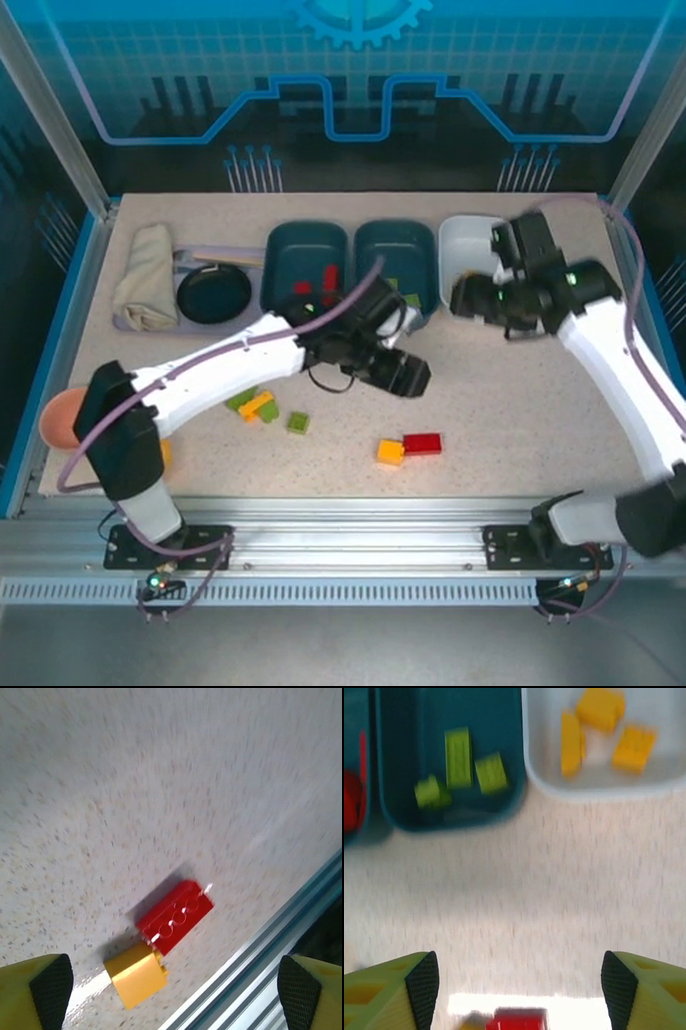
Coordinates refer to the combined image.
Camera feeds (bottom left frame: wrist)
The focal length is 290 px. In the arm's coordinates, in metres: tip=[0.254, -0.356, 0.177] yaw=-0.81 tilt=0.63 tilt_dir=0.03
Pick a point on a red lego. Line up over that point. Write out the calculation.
Red lego: pixel (175, 917)
Where the gripper would land: (93, 902)
Offset right in the image ≈ 0.065 m
Offset up in the image ≈ -0.013 m
Image right, in the arm's axes = (cos(yaw), sin(yaw)) = (cos(-0.81), sin(-0.81)) = (0.689, -0.724)
Image up, in the arm's axes = (-sin(yaw), cos(yaw)) = (0.724, 0.689)
Move = offset right * image right + offset up * image up = 0.065 * (0.689, -0.724) + (-0.013) * (0.724, 0.689) = (0.035, -0.056) m
Target = tip + move = (0.254, -0.356) + (0.035, -0.056) = (0.289, -0.412) m
Distance to move = sqrt(0.035^2 + (-0.056)^2) = 0.066 m
Already lined up (within 0.02 m)? 0.066 >= 0.02, so no
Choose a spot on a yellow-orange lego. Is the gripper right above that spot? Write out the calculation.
Yellow-orange lego: pixel (135, 974)
Where the gripper would land: (93, 902)
Offset right in the image ≈ 0.027 m
Offset up in the image ≈ -0.054 m
Image right, in the arm's axes = (cos(yaw), sin(yaw)) = (cos(-0.81), sin(-0.81)) = (0.689, -0.724)
Image up, in the arm's axes = (-sin(yaw), cos(yaw)) = (0.724, 0.689)
Move = offset right * image right + offset up * image up = 0.027 * (0.689, -0.724) + (-0.054) * (0.724, 0.689) = (-0.020, -0.057) m
Target = tip + move = (0.254, -0.356) + (-0.020, -0.057) = (0.234, -0.413) m
Distance to move = sqrt((-0.020)^2 + (-0.057)^2) = 0.060 m
Lined up (within 0.02 m)? 0.060 >= 0.02, so no
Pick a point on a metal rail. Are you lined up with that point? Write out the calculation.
Metal rail: pixel (255, 984)
Where the gripper would land: (93, 902)
Offset right in the image ≈ 0.172 m
Offset up in the image ≈ -0.102 m
Image right, in the arm's axes = (cos(yaw), sin(yaw)) = (cos(-0.81), sin(-0.81)) = (0.689, -0.724)
Image up, in the arm's axes = (-sin(yaw), cos(yaw)) = (0.724, 0.689)
Move = offset right * image right + offset up * image up = 0.172 * (0.689, -0.724) + (-0.102) * (0.724, 0.689) = (0.045, -0.195) m
Target = tip + move = (0.254, -0.356) + (0.045, -0.195) = (0.299, -0.551) m
Distance to move = sqrt(0.045^2 + (-0.195)^2) = 0.200 m
Lined up (within 0.02 m)? 0.200 >= 0.02, so no
